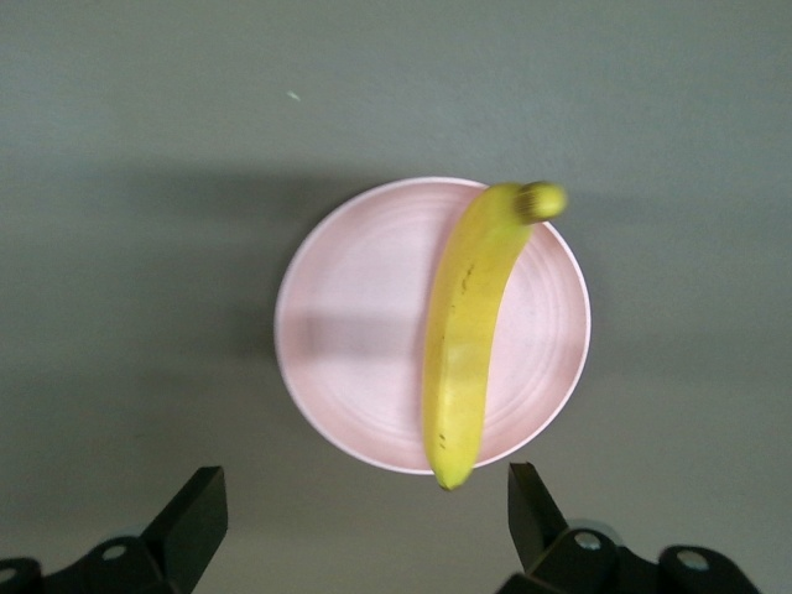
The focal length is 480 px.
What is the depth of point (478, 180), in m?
0.299
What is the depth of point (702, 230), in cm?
30.9
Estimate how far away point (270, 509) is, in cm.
36.2
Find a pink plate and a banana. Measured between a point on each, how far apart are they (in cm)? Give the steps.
Pink plate: at (353, 296), depth ≈ 30.9 cm
Banana: at (490, 234), depth ≈ 28.3 cm
Gap in the image plane ≈ 9.1 cm
Depth gap = 30.9 - 28.3 = 2.6 cm
Straight-line distance = √(gap in the image plane² + depth gap²) = √(9.1² + 2.6²) = 9.5 cm
